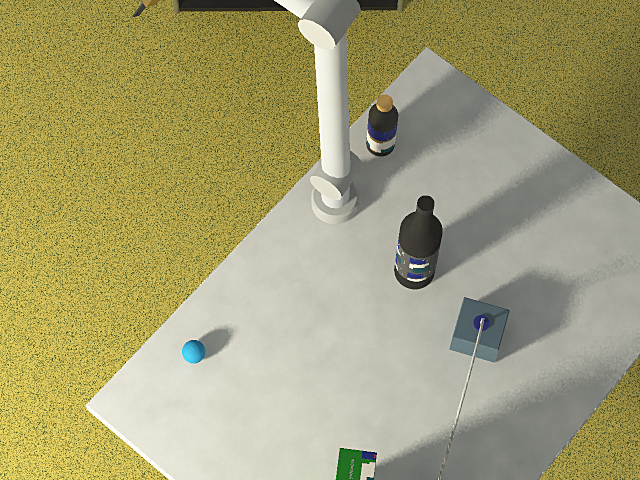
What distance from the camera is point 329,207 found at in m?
3.170

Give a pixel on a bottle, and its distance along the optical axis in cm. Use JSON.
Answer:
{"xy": [382, 126], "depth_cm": 314.1}

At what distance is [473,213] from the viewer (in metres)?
3.208

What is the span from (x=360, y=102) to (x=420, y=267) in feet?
3.527

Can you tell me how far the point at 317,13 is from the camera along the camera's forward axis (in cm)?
258.0

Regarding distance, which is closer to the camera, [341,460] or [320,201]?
[341,460]

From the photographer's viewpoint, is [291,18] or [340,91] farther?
[291,18]

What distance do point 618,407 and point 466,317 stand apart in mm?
838

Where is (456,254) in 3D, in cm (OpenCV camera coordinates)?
(25.6, 2.7, 317.3)

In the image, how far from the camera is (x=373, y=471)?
2.773 meters

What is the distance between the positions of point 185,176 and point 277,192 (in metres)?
0.220

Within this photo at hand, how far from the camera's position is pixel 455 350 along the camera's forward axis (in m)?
3.090

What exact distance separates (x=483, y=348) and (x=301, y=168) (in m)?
1.060

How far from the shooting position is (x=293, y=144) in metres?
4.001

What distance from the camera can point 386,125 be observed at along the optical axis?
3140 millimetres

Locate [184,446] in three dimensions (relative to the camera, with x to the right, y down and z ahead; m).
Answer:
(-0.242, 0.369, 3.017)

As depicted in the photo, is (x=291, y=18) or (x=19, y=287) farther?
(x=291, y=18)

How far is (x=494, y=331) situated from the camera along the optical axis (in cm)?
304.2
